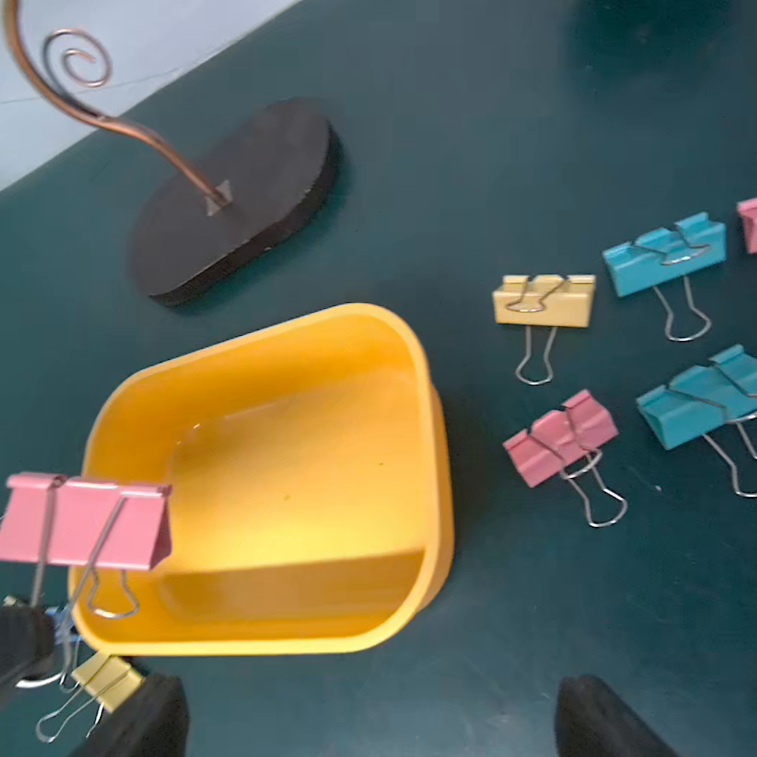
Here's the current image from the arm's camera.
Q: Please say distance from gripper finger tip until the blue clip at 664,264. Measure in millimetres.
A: About 242 millimetres.
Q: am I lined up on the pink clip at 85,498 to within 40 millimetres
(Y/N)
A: N.
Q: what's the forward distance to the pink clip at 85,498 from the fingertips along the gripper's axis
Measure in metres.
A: 0.068 metres or so.
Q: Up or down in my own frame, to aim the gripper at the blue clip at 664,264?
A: Move the gripper up.
